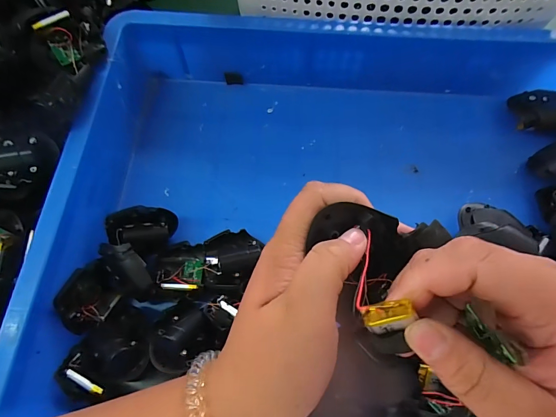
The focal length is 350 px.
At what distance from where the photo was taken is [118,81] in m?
0.34

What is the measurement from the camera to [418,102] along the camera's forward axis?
15.28 inches

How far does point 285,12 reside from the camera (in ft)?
1.18

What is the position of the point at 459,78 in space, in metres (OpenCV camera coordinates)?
(0.192, -0.138, 0.368)

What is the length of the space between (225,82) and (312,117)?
11.2cm

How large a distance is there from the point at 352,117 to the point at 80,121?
26.9cm

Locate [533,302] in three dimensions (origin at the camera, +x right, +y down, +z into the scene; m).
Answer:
(0.085, 0.031, 0.115)

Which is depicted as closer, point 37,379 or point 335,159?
point 37,379

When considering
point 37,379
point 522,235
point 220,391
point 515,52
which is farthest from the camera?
point 515,52

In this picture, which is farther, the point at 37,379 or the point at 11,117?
the point at 11,117

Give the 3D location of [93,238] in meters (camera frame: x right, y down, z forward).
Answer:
(-0.166, 0.027, 0.312)

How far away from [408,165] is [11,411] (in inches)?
15.21

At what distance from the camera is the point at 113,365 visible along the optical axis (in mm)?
257

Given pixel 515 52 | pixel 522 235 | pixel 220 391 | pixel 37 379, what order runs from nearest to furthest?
pixel 220 391
pixel 37 379
pixel 522 235
pixel 515 52

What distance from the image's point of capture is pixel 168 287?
0.968 ft

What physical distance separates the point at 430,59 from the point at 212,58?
23.0cm

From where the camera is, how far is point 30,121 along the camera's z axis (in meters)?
0.31

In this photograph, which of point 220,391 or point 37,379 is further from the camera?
point 37,379

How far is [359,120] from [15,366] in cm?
36.9

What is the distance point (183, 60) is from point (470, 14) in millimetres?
296

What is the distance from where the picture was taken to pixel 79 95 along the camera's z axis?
292 mm

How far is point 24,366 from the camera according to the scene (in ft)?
0.79

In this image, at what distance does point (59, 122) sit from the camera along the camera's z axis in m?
0.29
